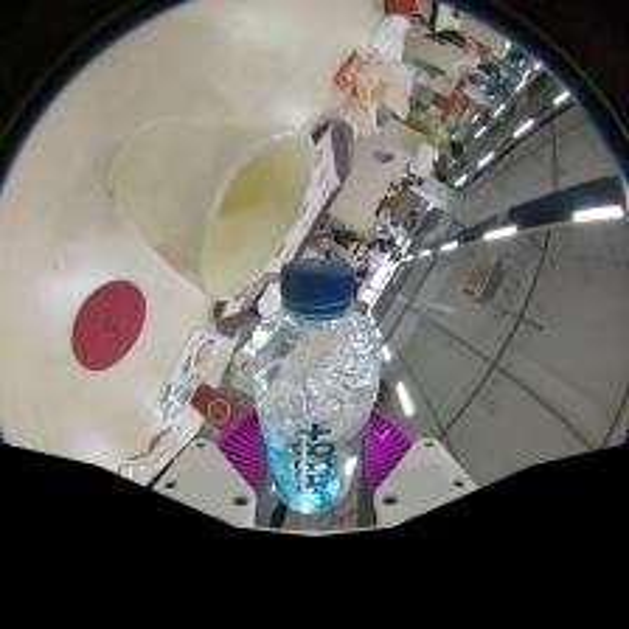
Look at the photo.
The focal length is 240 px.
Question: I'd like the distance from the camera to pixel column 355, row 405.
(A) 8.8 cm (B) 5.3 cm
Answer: (A) 8.8 cm

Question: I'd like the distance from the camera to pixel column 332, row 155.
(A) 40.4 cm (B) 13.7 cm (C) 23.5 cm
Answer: (A) 40.4 cm

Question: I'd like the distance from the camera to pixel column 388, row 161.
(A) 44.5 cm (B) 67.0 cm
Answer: (B) 67.0 cm

